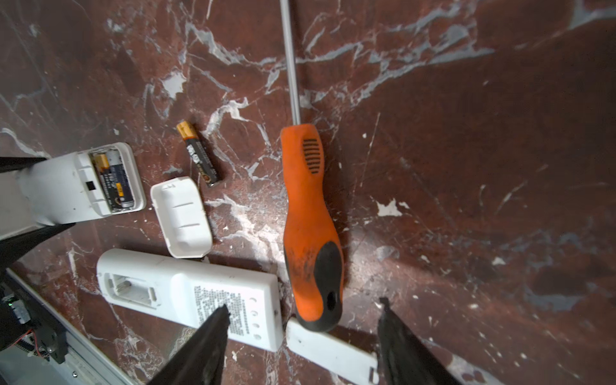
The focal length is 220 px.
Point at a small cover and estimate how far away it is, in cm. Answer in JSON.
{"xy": [181, 217], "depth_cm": 17.0}
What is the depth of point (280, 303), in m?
0.155
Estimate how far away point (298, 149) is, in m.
0.100
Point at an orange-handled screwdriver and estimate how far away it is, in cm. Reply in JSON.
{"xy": [310, 217], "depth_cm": 10.5}
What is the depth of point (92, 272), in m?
0.252
